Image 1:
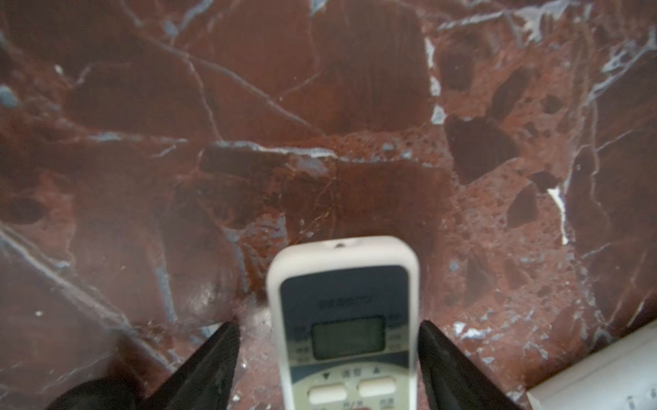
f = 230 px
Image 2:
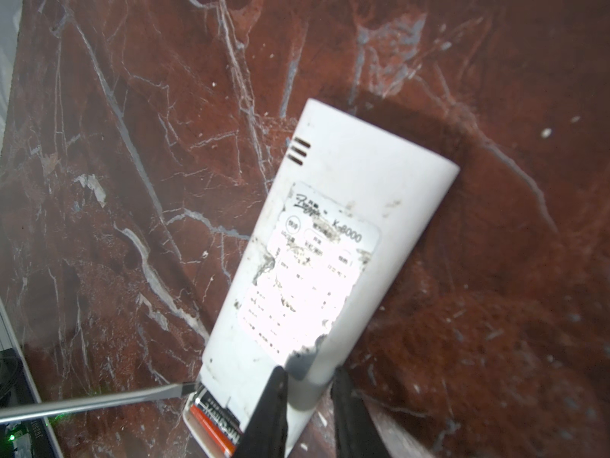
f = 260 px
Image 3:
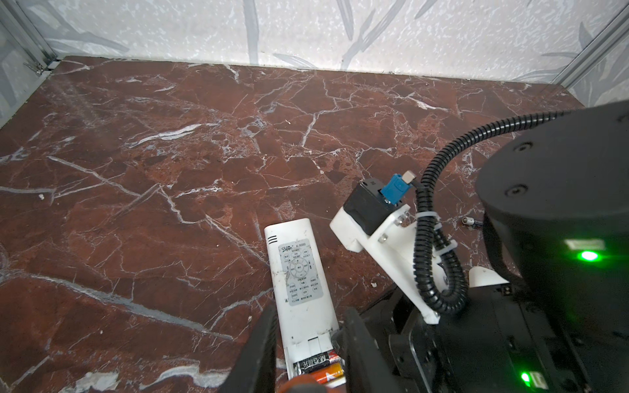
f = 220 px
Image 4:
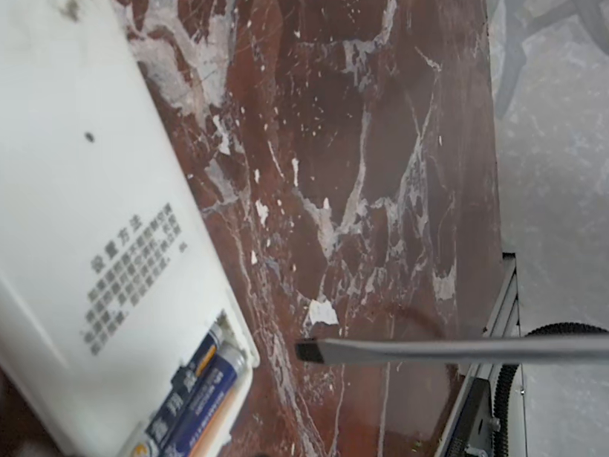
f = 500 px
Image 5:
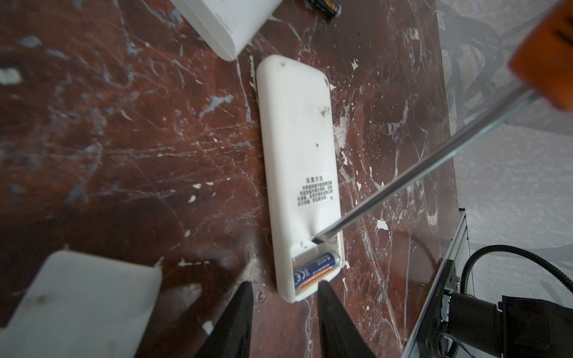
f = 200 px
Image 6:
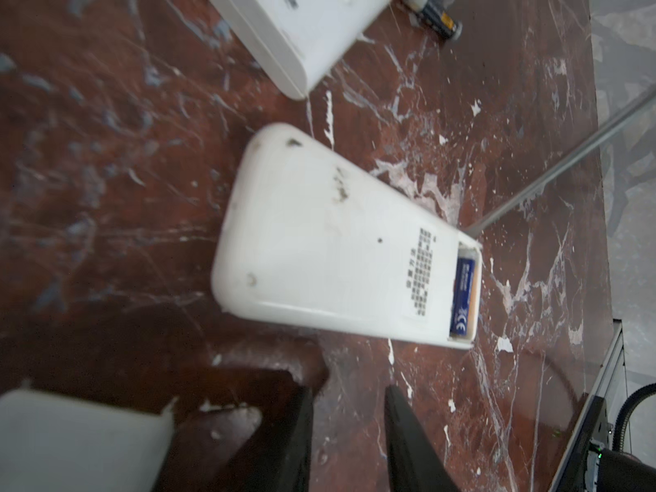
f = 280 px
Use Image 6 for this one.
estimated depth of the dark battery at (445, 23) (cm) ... 14.6
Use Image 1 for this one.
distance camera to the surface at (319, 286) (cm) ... 7.8
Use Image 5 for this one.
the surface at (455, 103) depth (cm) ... 49.0
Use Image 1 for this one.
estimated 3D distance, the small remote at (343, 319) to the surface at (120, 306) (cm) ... 8.8
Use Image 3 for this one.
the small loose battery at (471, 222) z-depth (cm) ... 30.7
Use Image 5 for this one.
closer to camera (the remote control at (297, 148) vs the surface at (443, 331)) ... remote control at (297, 148)
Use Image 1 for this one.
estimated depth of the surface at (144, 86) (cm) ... 7.6
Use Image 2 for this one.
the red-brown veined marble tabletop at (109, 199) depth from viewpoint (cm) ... 19.1
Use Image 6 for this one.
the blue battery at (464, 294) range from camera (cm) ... 12.4
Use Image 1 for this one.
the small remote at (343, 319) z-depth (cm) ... 8.1
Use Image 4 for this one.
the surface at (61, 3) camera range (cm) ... 7.8
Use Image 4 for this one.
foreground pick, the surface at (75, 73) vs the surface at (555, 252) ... surface at (75, 73)
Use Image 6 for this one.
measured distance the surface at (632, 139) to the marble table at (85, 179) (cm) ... 66.1
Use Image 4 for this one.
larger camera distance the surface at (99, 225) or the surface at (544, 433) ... surface at (544, 433)
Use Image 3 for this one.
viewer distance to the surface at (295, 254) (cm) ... 24.2
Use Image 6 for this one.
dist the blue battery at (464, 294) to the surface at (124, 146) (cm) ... 13.3
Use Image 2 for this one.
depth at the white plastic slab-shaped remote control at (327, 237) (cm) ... 8.6
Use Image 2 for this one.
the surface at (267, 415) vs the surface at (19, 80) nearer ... surface at (267, 415)
